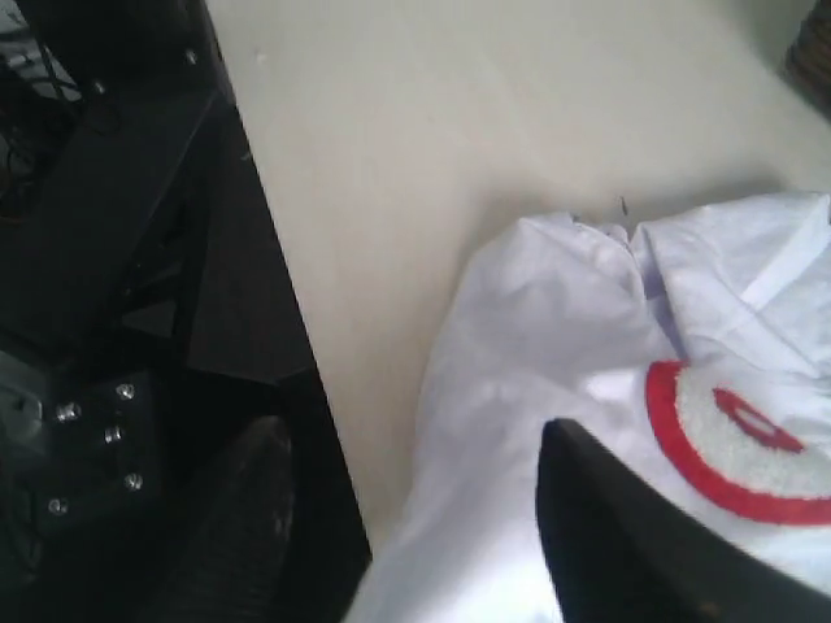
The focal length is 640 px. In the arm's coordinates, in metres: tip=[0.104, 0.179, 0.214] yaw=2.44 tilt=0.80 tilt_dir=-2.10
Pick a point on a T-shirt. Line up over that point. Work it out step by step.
T-shirt: pixel (558, 325)
Going straight down, the gripper lands at: (465, 522)
Error right in the picture ≈ 0.047 m
Error up in the picture ≈ 0.098 m
Picture right, in the arm's axes = (cos(yaw), sin(yaw)) = (cos(2.44), sin(2.44)) = (-0.764, 0.645)
Picture up, in the arm's axes = (-sin(yaw), cos(yaw)) = (-0.645, -0.764)
Move = error right × picture right + error up × picture up = 0.047 × (-0.764, 0.645) + 0.098 × (-0.645, -0.764) = (-0.099, -0.045) m
New position = tip + move = (0.104, 0.179) + (-0.099, -0.045) = (0.005, 0.134) m
Length of the move = √((-0.099)² + (-0.045)²) = 0.109 m
Lined up before the move (within 0.02 m)? 0.109 ≥ 0.02, so no
